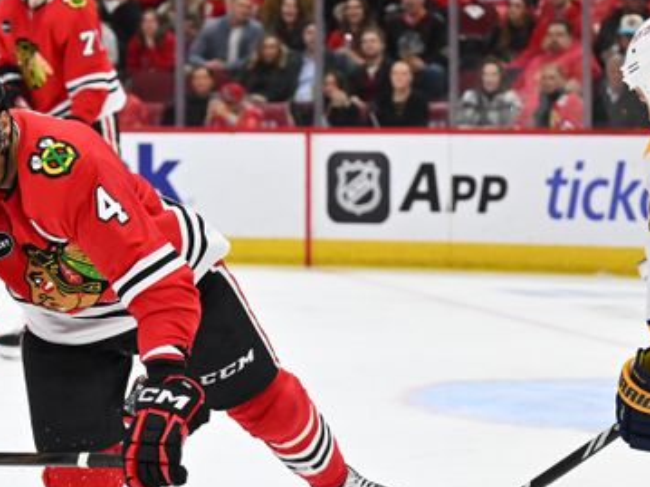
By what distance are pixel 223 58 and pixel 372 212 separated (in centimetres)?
118

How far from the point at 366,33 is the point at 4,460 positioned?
13.4m

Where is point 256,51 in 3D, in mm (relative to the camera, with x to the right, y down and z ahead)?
(-335, -935, 19827)

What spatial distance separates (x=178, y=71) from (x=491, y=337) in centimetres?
593

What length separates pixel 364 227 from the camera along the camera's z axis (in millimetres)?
19399

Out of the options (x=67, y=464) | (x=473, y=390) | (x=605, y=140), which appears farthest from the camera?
(x=605, y=140)

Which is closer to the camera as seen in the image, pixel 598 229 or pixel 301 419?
pixel 301 419

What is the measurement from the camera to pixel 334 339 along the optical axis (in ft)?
46.5

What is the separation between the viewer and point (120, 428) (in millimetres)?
7081

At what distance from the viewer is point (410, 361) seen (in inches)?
511

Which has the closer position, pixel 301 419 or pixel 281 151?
pixel 301 419

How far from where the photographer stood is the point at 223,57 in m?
19.9

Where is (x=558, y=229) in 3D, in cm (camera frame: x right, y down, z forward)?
(107, -7, 1869)

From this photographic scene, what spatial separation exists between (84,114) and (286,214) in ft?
22.0

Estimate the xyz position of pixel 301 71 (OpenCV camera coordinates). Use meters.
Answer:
(-0.11, -0.83, 19.64)

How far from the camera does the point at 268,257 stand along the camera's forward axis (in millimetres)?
19765

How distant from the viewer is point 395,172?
19.2 meters

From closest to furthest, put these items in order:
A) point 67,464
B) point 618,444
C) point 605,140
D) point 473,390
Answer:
point 67,464 < point 618,444 < point 473,390 < point 605,140

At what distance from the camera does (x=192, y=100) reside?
19866mm

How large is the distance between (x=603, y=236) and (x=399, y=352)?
16.9ft

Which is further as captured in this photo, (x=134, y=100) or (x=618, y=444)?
(x=134, y=100)

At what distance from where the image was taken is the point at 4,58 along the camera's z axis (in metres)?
13.2

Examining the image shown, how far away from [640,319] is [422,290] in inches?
87.8
